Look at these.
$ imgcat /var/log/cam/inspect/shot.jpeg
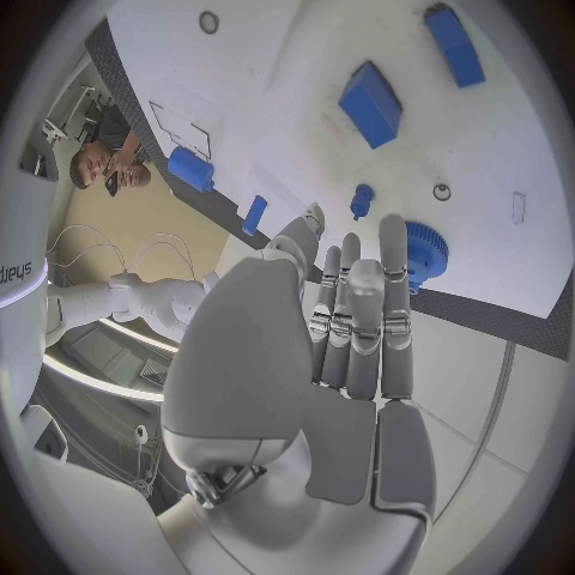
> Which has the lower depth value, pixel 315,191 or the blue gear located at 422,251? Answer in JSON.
{"value": "blue gear located at 422,251"}
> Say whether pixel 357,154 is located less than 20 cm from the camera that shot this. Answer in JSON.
{"value": true}
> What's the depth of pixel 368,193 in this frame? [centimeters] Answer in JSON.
{"value_cm": 9.6}
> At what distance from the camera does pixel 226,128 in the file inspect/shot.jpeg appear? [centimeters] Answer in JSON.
{"value_cm": 11.0}
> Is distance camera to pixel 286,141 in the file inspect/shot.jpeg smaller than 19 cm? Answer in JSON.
{"value": true}
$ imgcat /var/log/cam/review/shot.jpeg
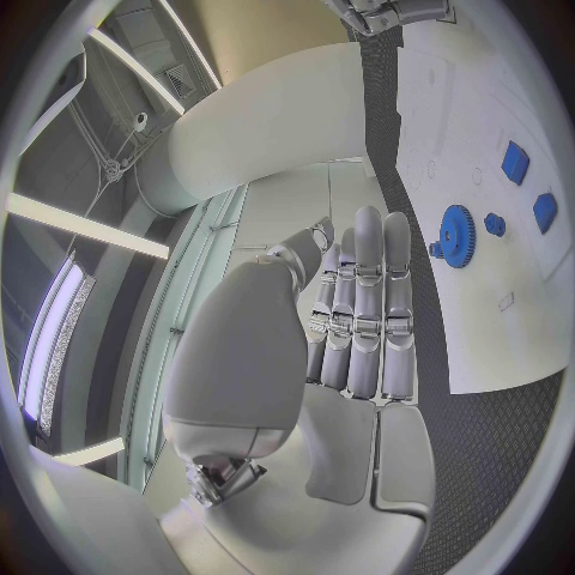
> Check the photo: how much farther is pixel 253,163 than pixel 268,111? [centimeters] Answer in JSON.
{"value_cm": 35.6}
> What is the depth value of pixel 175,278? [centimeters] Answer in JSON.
{"value_cm": 145.1}
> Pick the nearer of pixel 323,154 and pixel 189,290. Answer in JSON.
{"value": "pixel 323,154"}
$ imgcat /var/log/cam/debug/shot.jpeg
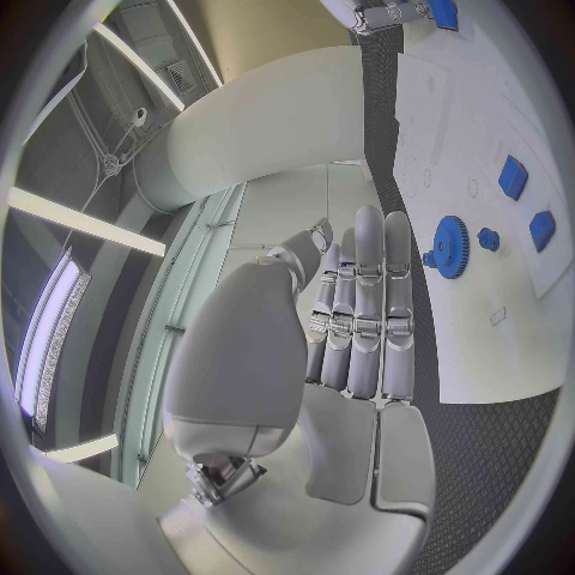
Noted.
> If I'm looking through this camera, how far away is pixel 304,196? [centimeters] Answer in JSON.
{"value_cm": 142.2}
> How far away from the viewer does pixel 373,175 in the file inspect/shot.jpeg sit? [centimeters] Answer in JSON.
{"value_cm": 8.5}
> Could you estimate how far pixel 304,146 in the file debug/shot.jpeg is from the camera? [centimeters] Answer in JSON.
{"value_cm": 105.4}
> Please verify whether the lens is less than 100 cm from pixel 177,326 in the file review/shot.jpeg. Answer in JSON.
{"value": false}
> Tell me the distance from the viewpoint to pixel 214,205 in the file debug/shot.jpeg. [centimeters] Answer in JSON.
{"value_cm": 205.7}
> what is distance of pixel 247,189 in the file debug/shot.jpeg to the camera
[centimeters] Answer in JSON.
{"value_cm": 170.2}
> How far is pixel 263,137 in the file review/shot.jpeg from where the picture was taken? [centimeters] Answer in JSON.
{"value_cm": 101.5}
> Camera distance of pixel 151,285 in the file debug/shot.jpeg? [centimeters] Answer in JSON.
{"value_cm": 111.7}
